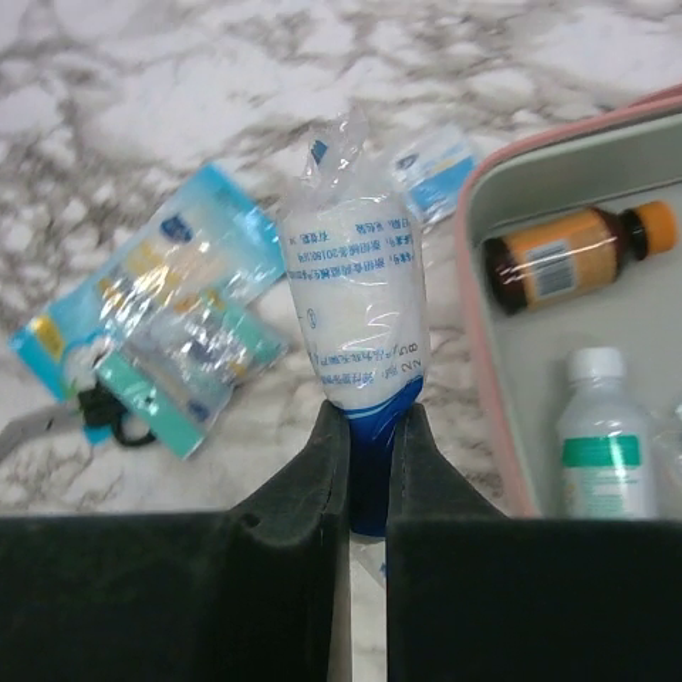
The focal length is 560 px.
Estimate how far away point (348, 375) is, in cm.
12.8
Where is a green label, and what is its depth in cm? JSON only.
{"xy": [603, 442], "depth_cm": 26.6}
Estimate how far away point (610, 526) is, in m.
0.034
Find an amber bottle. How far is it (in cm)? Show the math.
Location: (571, 256)
Endpoints: (569, 214), (593, 289)
Size in pixels = √((593 − 569)² + (289 − 214)²) = 79 px
Real size ≈ 4.2 cm
Distance from the camera = focal length × real size / size in pixels = 560 × 4.2 / 79 = 29.8 cm
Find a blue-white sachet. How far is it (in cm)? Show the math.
Location: (355, 304)
Endpoints: (305, 337), (424, 311)
Size in pixels = √((424 − 305)² + (337 − 311)²) = 122 px
Real size ≈ 2.9 cm
Distance from the camera = focal length × real size / size in pixels = 560 × 2.9 / 122 = 13.3 cm
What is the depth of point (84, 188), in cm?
38.7
